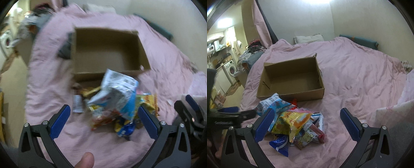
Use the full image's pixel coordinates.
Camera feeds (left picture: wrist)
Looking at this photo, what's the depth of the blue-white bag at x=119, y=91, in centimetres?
about 14.4 centimetres
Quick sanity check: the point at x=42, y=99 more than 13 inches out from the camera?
no
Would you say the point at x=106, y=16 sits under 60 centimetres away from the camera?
no
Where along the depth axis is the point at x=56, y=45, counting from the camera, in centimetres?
about 38.9 centimetres
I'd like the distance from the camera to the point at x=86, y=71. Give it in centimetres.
about 30.7 centimetres
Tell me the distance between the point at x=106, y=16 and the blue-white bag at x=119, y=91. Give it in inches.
about 42.8 inches
